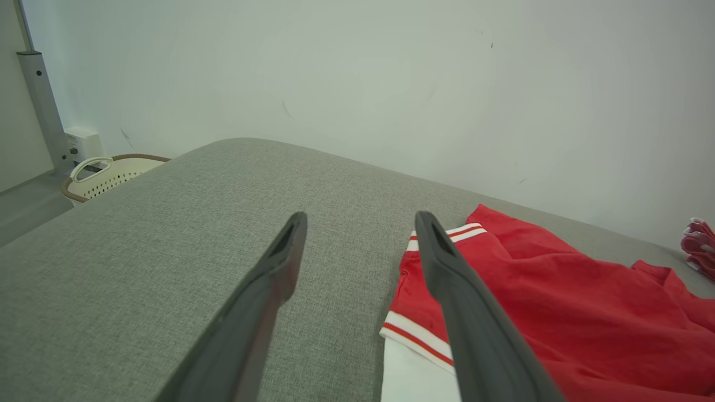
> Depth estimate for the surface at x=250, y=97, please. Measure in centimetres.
59.1 centimetres
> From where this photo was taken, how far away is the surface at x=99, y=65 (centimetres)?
61.0 centimetres
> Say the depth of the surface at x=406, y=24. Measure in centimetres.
49.5 centimetres
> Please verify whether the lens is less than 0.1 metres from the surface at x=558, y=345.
no
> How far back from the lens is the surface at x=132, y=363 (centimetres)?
15.0 centimetres
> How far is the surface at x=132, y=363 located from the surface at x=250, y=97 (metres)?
0.547 metres
